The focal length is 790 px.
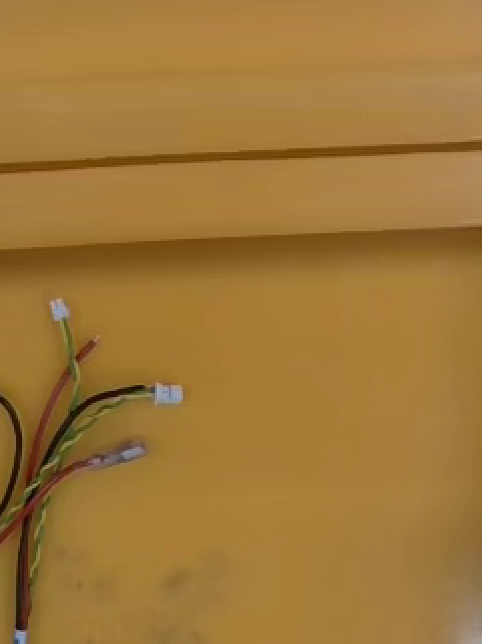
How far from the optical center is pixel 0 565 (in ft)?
0.791

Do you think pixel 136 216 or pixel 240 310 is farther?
pixel 240 310

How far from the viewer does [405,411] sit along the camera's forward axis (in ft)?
0.807

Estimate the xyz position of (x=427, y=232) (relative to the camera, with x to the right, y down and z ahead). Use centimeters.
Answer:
(5.3, -2.5, 23.6)

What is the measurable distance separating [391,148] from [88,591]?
0.544 ft

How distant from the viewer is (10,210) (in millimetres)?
159

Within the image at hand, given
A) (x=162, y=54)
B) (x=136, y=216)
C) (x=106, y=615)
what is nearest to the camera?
(x=136, y=216)

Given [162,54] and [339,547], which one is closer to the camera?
[162,54]

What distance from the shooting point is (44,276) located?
22.6 cm

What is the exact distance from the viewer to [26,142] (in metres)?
0.158

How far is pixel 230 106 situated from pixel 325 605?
16.9 centimetres

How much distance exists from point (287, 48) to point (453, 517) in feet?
0.493

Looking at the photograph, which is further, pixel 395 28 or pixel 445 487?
pixel 445 487

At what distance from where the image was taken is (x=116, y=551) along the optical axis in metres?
0.244

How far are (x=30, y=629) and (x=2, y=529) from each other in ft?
0.125

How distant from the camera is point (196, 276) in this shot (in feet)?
0.757

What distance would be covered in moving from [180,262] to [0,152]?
0.262 ft

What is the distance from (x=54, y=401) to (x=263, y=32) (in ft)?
0.386

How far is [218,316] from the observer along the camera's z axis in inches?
9.19

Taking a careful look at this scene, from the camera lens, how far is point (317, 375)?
240 mm

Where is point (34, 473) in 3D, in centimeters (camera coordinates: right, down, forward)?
(-6.4, 4.7, 23.5)

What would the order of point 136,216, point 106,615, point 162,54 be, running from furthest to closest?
1. point 106,615
2. point 162,54
3. point 136,216

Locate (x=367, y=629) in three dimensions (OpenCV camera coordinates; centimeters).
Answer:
(4.3, 10.4, 26.0)
